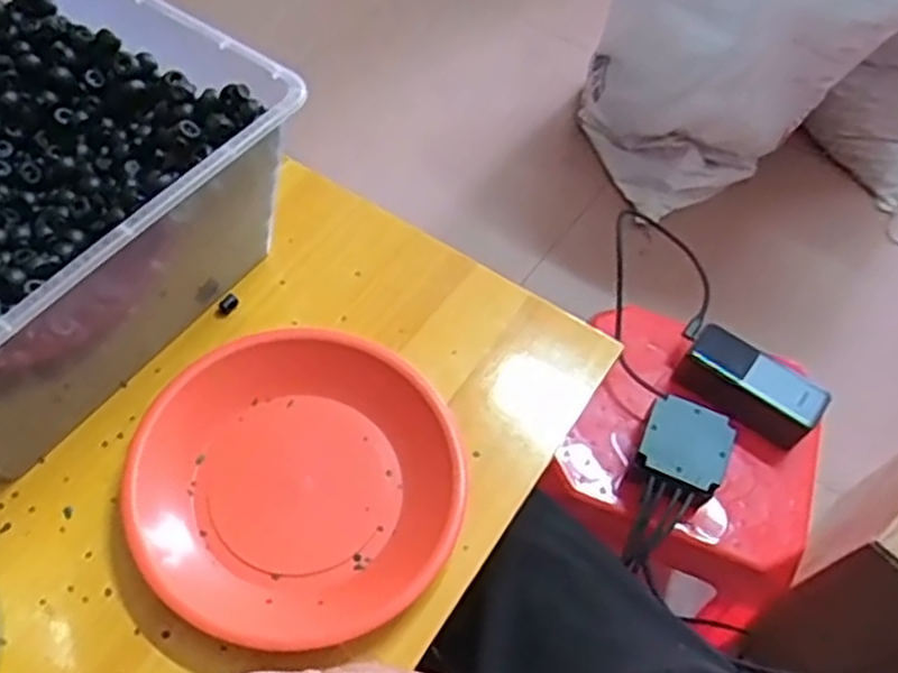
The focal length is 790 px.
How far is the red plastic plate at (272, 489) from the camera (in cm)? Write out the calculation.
Edges: (120, 489), (466, 489)
Actual size: about 21.3 cm
Apparent size = 466 - 120 = 346 px
Distance from the camera = focal length * actual size / apparent size = 790 * 21.3 / 346 = 48.6 cm
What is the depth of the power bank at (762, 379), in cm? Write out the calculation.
Edges: (689, 348), (816, 426)
Actual size: about 14.7 cm
Apparent size = sqrt((816 - 689)^2 + (426 - 348)^2) = 149 px
Distance from the camera = focal length * actual size / apparent size = 790 * 14.7 / 149 = 77.9 cm
